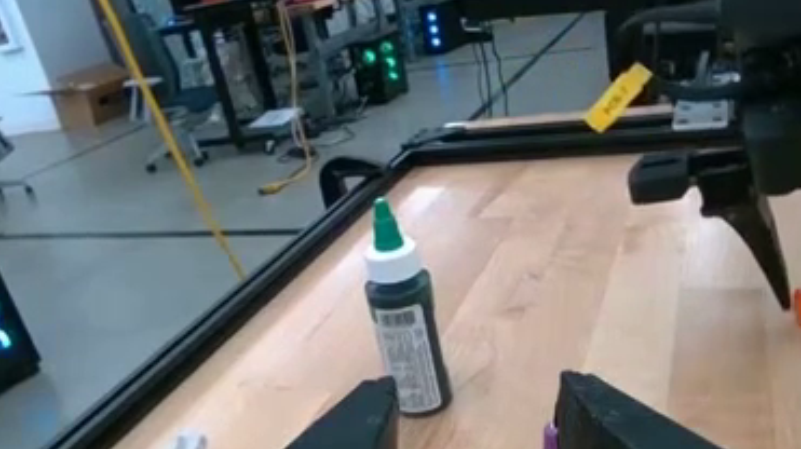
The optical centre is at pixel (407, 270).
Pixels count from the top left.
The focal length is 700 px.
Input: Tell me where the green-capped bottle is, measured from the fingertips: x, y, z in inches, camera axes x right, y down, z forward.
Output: -0.5, 0.2, 9.8
